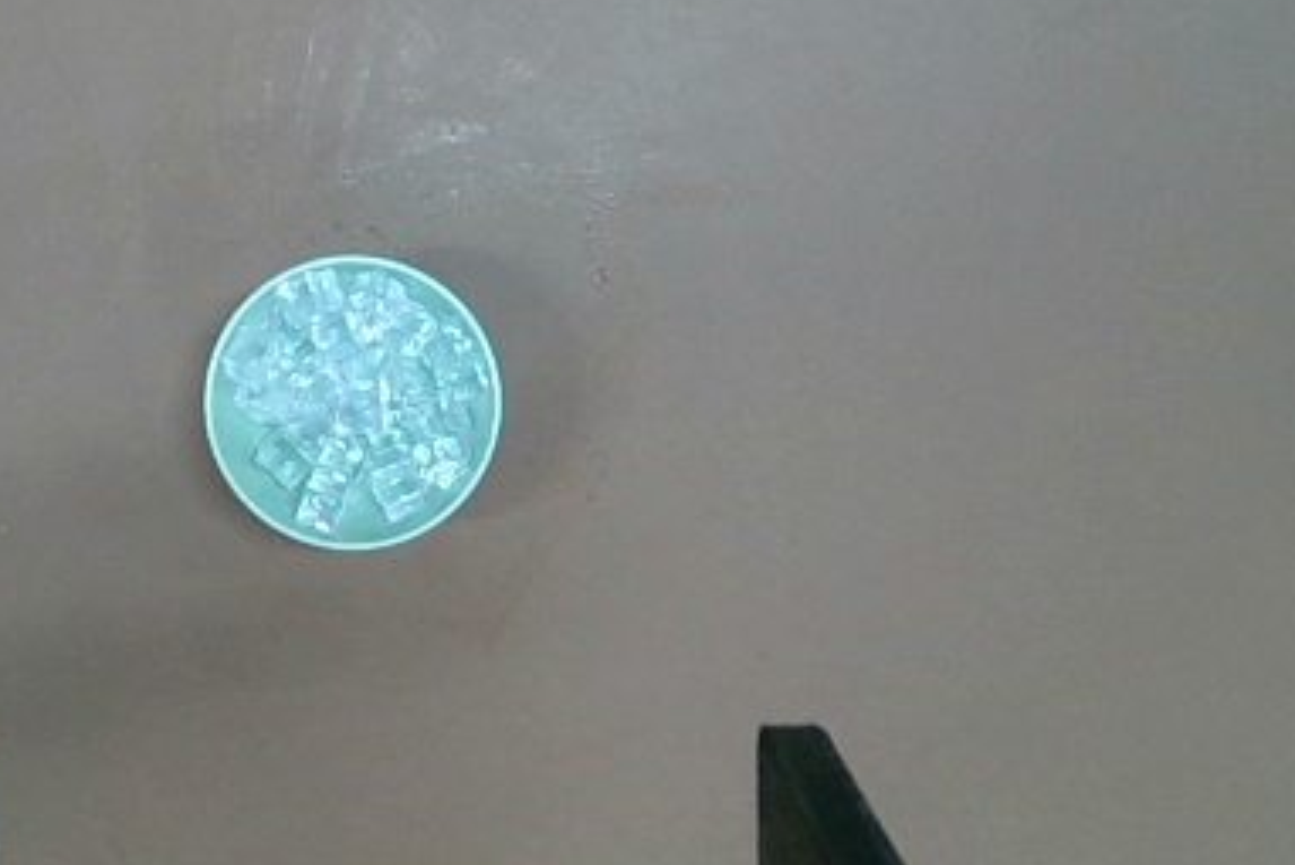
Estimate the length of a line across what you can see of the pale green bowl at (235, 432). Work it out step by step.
Physical span ≈ 13.4 cm
Opposite edges: (352, 256), (352, 547)
Span in the image = 547 - 256 = 291 px
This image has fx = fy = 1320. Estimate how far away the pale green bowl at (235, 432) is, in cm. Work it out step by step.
Distance = focal length * physical span / span in the image = 1320 * 13.4 / 291 = 60.8 cm
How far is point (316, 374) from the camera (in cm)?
60.7
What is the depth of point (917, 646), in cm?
65.9
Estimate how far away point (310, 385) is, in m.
0.61
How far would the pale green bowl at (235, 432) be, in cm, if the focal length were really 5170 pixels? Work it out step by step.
Distance = focal length * physical span / span in the image = 5170 * 13.4 / 291 = 238.1 cm
